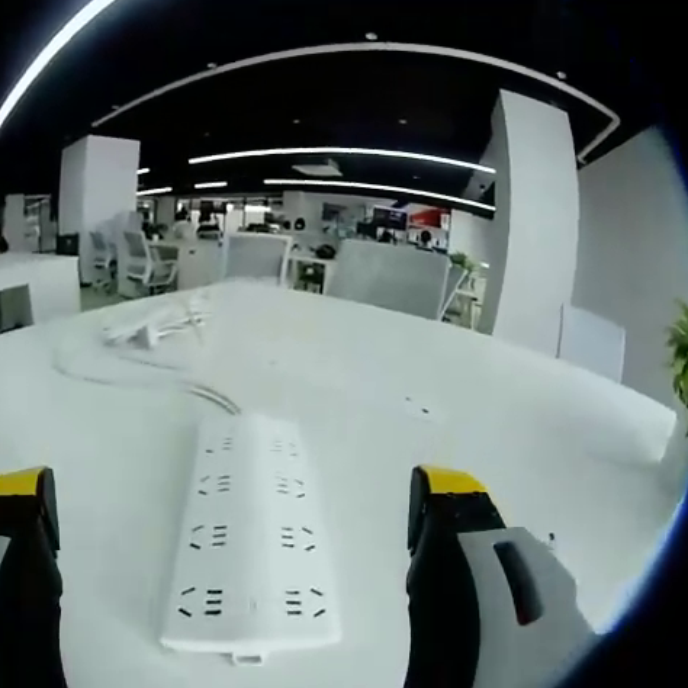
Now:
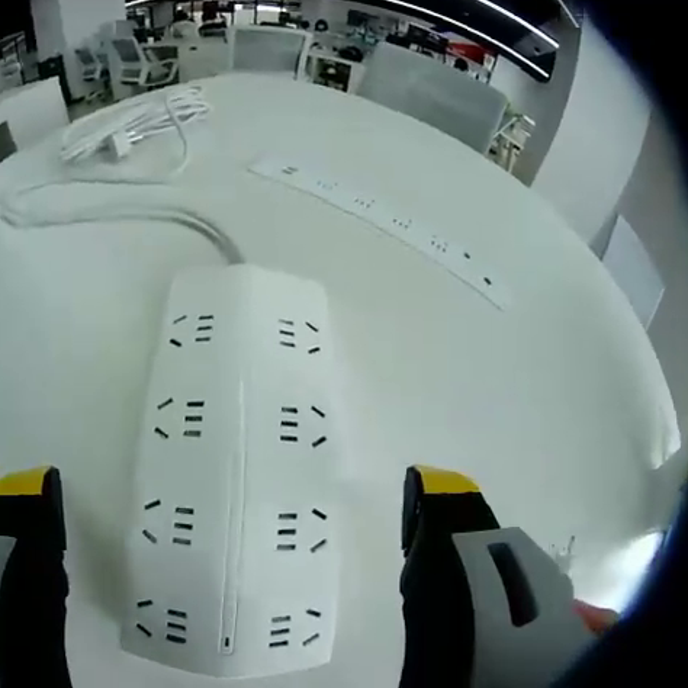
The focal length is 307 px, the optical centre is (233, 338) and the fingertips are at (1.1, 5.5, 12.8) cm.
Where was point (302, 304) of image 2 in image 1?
[286, 433]
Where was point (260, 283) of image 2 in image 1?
[260, 422]
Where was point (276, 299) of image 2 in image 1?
[271, 430]
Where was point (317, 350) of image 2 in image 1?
[296, 455]
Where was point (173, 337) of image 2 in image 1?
[207, 448]
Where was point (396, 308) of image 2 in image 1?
[352, 437]
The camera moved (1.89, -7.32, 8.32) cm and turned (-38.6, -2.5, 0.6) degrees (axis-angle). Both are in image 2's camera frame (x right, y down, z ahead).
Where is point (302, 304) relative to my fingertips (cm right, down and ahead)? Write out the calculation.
Same point in image 1: (286, 433)
Lens distortion: too large to triangulate
Depth by eye ≈ 15.8 cm
Right of the camera = (x - centre x) · depth / focal length = (302 - 233) · 15.8 / 307 = 3.6 cm
Down from the camera = (y - centre y) · depth / focal length = (304 - 338) · 15.8 / 307 = -1.7 cm
Offset = (right, down, depth) - fingertips = (3.6, -1.7, 15.8) - (1.1, 5.5, 12.8) = (2.5, -7.2, 3.0) cm
Between the fingers? no
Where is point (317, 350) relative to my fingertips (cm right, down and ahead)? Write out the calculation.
Same point in image 1: (296, 455)
Lens distortion: too large to triangulate
Depth by eye ≈ 14.2 cm
Right of the camera = (x - centre x) · depth / focal length = (317 - 233) · 14.2 / 307 = 3.9 cm
Down from the camera = (y - centre y) · depth / focal length = (350 - 338) · 14.2 / 307 = 0.6 cm
Offset = (right, down, depth) - fingertips = (3.9, 0.6, 14.2) - (1.1, 5.5, 12.8) = (2.8, -4.9, 1.4) cm
Between the fingers? no
